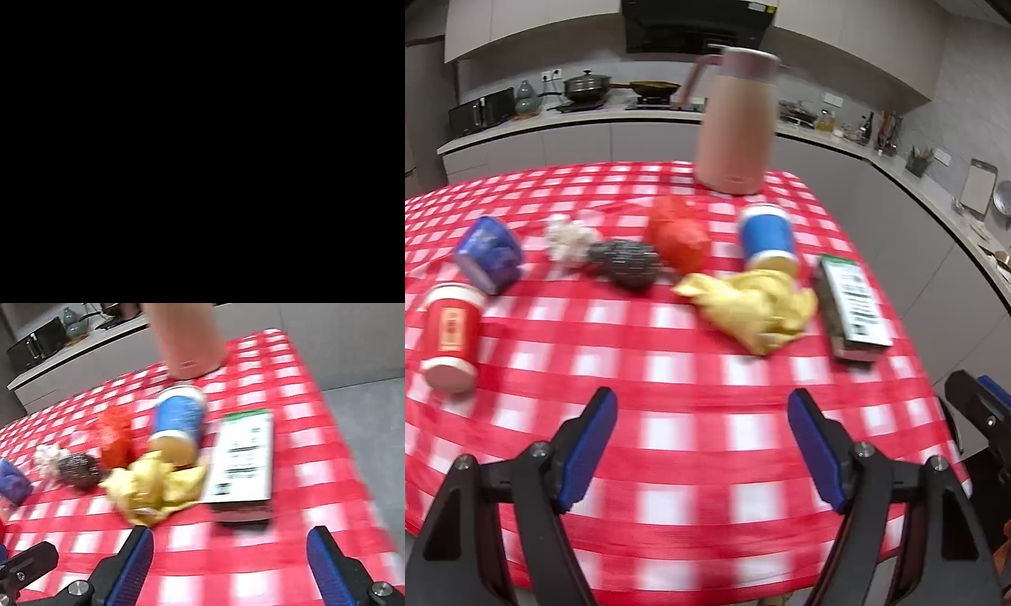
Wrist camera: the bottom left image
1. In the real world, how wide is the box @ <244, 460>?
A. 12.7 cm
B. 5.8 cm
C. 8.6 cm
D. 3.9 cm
B
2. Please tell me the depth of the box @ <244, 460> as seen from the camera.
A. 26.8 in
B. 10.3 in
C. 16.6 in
B
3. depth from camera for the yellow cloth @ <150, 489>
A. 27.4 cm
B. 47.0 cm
A
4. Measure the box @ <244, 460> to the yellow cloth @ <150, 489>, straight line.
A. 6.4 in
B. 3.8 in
B
